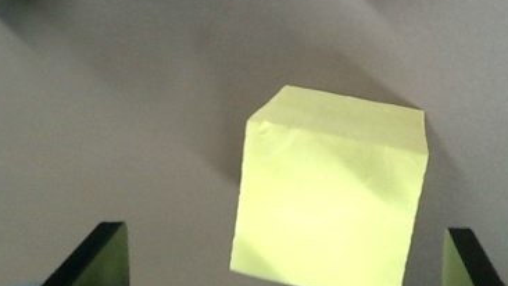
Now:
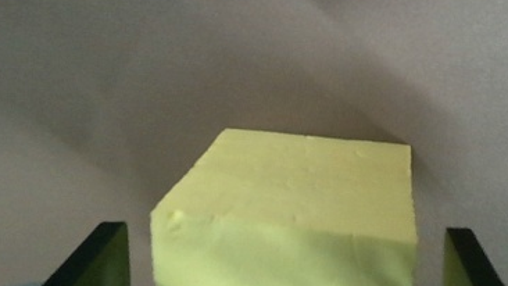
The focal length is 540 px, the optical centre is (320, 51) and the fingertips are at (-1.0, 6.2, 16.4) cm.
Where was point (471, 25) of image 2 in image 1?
[477, 25]
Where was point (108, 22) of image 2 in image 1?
out of view
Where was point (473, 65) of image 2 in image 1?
[477, 55]
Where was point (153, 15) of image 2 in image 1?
out of view
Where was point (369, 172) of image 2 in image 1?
[394, 120]
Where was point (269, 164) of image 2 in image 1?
[323, 107]
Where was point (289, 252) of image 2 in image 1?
[340, 155]
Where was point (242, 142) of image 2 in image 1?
[300, 93]
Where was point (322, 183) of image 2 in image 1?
[361, 121]
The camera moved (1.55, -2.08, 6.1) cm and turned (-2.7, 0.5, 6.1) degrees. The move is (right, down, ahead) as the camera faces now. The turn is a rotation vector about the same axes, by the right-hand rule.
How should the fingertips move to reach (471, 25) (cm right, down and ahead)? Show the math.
In image 1: (477, 25)
Lens distortion: small
Corrected for the turn = (477, 25) rotated by (2.7, -0.5, -6.1) degrees = (468, -17)
Disparity in y = -17 - 25 = -42 px
Pixels from centre = -17 - 51 = -68 px
Depth = (focal length · move down - pixels from centre · move ahead) / disparity = (540 · (-2.08) - (-68) · 6.1) / (-42) = (-1123.2 - (-414.8)) / (-42) = -708.4 / (-42) = 16.9 cm
Right of the camera = (x - centre x) · depth / focal length = (471 - 320) · 16.9 / 540 = 4.7 cm
Down from the camera = (y - centre y) · depth / focal length = (25 - 51) · 16.9 / 540 = -0.8 cm
From the fingertips = (right, down, depth) - fingertips = (4.7, -0.8, 16.9) - (-1.0, 6.2, 16.4) = (5.7, -7.0, 0.5) cm
If I closed now, would that point be between the fingertips? no
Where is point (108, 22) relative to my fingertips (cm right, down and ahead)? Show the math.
In image 1: out of view, so can't triangulate
Estimated depth ≈ 18.3 cm
Right of the camera = (x - centre x) · depth / focal length = (108 - 320) · 18.3 / 540 = -7.2 cm
Down from the camera = (y - centre y) · depth / focal length = (22 - 51) · 18.3 / 540 = -1.0 cm
From the fingertips = (right, down, depth) - fingertips = (-7.2, -1.0, 18.3) - (-1.0, 6.2, 16.4) = (-6.2, -7.2, 1.9) cm
If I closed now, would that point be between the fingertips? no
